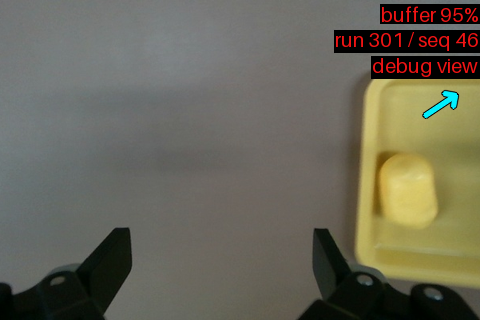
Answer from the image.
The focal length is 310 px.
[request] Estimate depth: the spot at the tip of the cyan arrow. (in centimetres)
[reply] Approx. 36 centimetres.
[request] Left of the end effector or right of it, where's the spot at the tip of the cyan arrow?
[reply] Right.
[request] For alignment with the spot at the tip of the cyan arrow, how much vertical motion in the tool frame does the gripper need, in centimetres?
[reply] Up: 9 centimetres.
